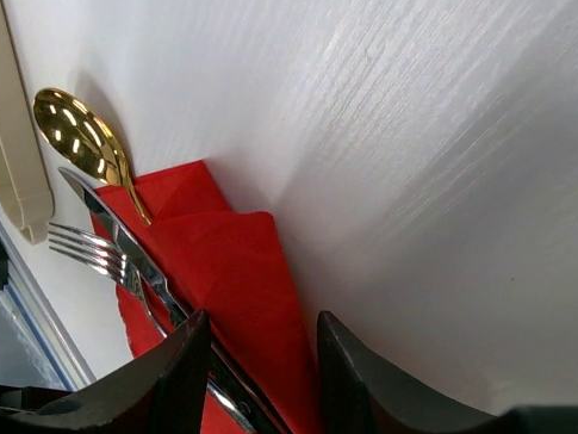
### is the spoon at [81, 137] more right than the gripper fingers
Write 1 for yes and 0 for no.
0

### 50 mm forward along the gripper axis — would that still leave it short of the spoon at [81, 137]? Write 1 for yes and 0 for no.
1

